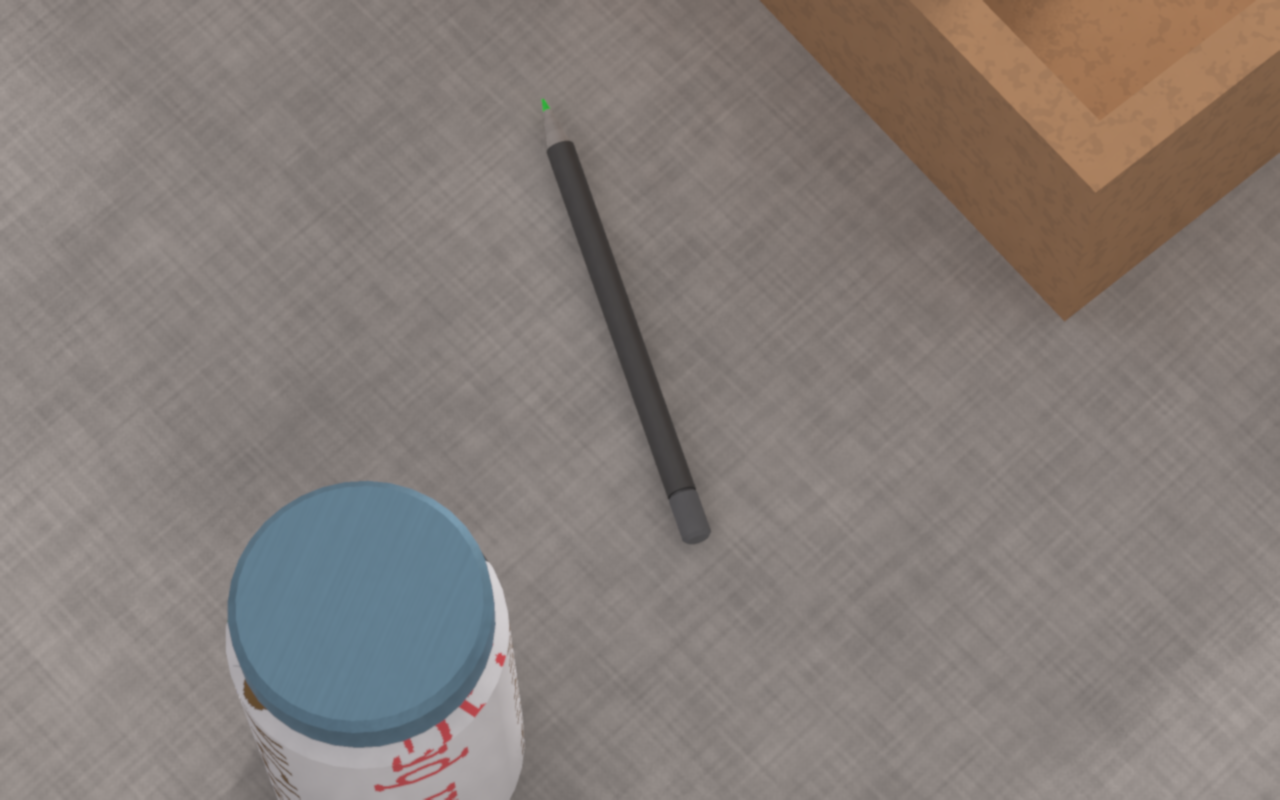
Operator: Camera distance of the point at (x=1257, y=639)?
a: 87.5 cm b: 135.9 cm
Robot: a: 87.5 cm
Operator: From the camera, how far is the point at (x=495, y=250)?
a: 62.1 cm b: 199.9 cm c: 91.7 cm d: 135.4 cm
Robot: c: 91.7 cm
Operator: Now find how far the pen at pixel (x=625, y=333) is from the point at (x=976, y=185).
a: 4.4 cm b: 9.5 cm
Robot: b: 9.5 cm
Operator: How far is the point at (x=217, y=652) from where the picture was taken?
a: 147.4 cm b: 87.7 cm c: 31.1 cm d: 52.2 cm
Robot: b: 87.7 cm
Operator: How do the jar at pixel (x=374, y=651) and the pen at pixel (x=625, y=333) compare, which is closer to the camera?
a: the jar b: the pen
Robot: a: the jar
